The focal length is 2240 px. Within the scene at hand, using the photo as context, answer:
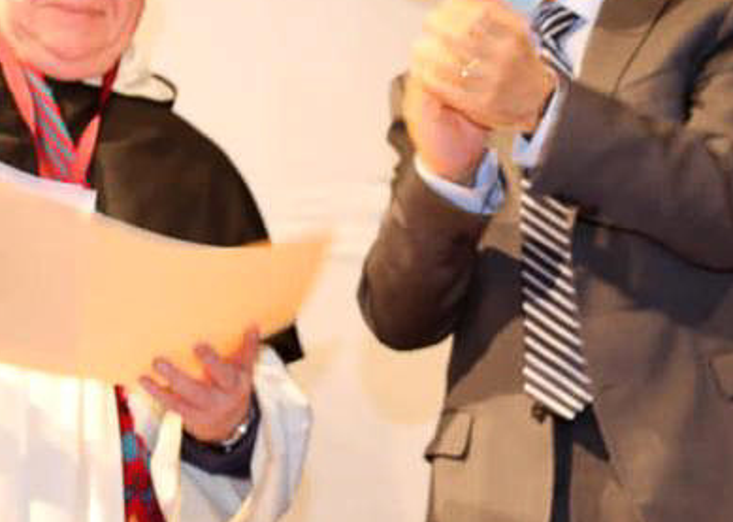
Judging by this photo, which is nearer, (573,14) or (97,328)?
(97,328)

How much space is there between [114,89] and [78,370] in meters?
0.58

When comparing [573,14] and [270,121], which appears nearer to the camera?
[573,14]

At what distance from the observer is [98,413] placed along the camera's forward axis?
2927 mm

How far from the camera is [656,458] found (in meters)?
2.98

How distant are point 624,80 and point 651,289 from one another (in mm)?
306

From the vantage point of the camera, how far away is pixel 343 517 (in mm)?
5470

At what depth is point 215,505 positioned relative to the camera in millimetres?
2924

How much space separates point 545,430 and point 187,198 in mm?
592

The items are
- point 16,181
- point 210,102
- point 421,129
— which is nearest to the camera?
point 16,181

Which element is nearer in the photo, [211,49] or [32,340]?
[32,340]

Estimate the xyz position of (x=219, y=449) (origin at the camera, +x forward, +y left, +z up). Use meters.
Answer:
(2.89, 0.19, -0.24)

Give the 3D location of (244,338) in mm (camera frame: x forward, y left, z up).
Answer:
(2761, 151, -95)

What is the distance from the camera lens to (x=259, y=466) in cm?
291

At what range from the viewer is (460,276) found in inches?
124

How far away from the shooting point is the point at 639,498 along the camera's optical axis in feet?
9.74

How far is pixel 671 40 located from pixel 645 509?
68 centimetres

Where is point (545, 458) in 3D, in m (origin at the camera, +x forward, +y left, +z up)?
(3.05, -0.24, -0.27)

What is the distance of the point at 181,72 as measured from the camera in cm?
550

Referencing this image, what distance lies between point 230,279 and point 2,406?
0.46 meters

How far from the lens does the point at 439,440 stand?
3.22 m

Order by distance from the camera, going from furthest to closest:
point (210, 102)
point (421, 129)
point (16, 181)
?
point (210, 102) → point (421, 129) → point (16, 181)

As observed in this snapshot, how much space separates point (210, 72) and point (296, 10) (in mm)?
268
